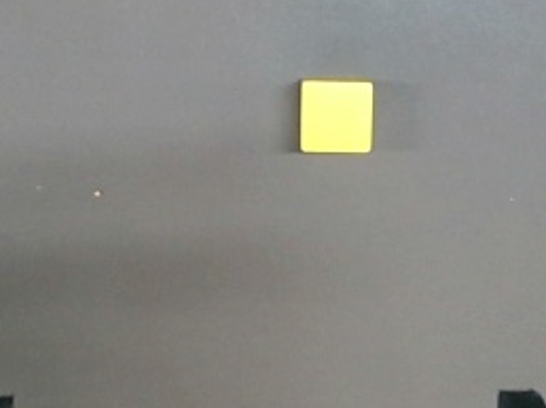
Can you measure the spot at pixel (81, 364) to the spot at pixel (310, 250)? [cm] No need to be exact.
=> 20
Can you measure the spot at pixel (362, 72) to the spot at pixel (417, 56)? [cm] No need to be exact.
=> 4
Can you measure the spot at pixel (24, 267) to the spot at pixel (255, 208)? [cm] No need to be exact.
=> 18
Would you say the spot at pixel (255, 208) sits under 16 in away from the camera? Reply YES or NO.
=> NO
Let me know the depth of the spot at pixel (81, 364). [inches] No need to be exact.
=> 26
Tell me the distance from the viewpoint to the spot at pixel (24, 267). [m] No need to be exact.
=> 0.64
